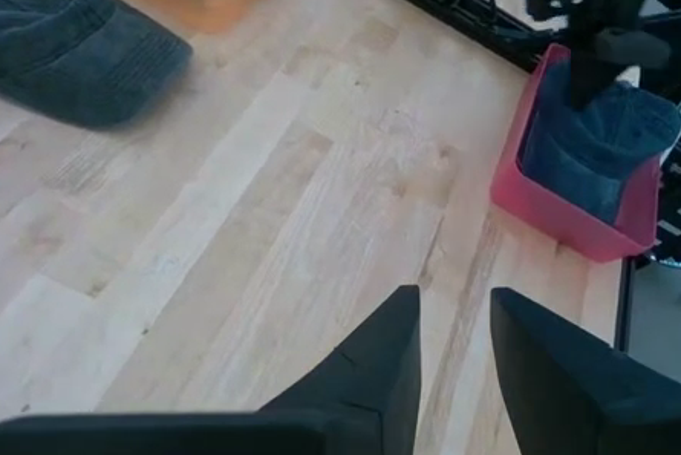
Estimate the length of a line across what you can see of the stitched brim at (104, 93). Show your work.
Actual size: about 7.5 cm
Opposite edges: (76, 46), (121, 122)
Size in the image = sqrt((121 - 76)^2 + (122 - 46)^2) = 88 px
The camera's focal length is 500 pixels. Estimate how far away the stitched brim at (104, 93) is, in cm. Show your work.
Depth = focal length * actual size / size in the image = 500 * 7.5 / 88 = 42.6 cm
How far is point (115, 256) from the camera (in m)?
0.401
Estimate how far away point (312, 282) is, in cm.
45.2
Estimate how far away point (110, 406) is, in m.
0.353
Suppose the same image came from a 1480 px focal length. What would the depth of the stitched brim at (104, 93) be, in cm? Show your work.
Depth = focal length * actual size / size in the image = 1480 * 7.5 / 88 = 126.1 cm
